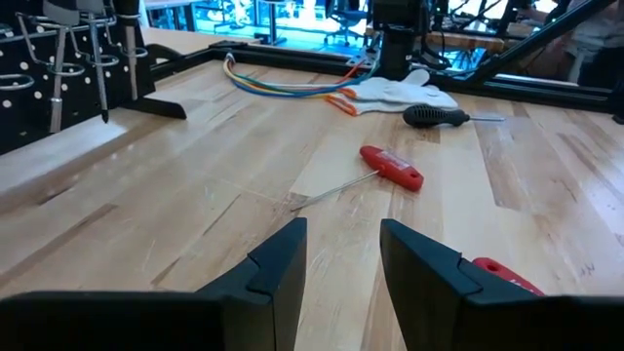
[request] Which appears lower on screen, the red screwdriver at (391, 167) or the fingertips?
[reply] the fingertips
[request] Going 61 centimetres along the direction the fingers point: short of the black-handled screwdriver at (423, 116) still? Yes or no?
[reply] no
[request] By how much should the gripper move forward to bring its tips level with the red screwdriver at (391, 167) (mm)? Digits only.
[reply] 192
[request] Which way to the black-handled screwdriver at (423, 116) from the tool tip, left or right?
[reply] right
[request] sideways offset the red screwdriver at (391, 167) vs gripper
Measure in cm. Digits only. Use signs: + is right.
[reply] 6.2
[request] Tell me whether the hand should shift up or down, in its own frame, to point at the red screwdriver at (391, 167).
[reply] down
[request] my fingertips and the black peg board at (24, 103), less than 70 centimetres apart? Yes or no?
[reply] yes
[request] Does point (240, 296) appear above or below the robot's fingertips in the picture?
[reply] below
